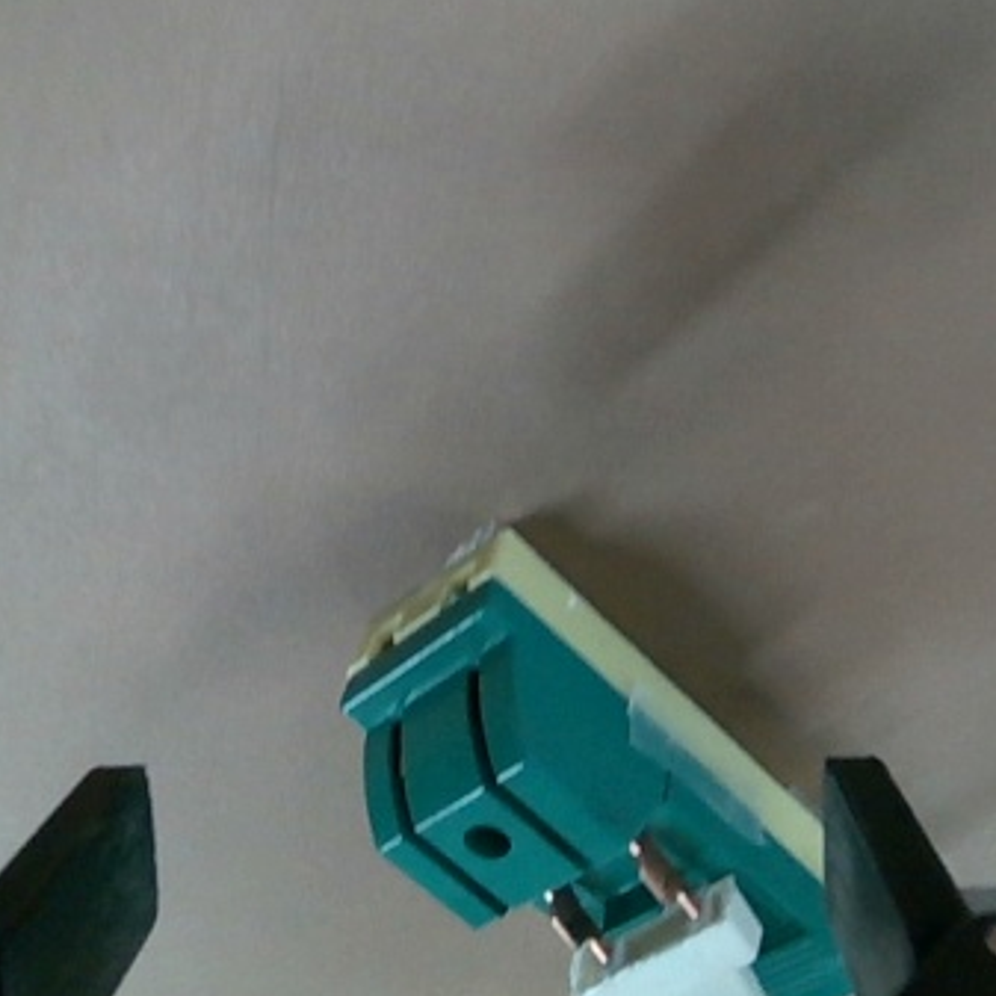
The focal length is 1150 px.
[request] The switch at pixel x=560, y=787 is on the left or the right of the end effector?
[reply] right
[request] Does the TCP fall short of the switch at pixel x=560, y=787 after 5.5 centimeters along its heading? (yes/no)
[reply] no
